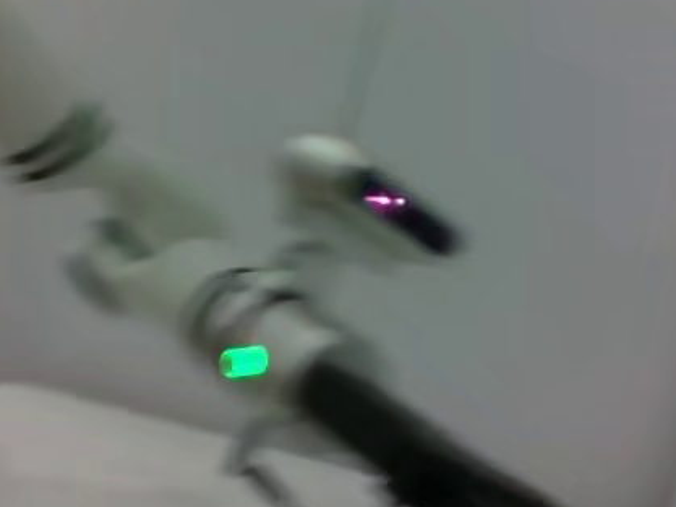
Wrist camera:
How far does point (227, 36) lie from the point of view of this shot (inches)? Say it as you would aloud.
Thirty-one inches

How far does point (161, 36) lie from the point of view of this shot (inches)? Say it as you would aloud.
Thirty inches

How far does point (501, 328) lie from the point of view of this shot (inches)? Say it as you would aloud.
Thirty-five inches

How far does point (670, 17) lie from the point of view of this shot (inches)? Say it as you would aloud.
Thirty-three inches

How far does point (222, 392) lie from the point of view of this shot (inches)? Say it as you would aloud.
Thirty-four inches

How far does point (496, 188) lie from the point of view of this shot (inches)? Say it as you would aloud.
Thirty-three inches

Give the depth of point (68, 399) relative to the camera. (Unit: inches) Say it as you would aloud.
Thirty-two inches

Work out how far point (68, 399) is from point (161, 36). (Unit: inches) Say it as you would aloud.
Twelve inches

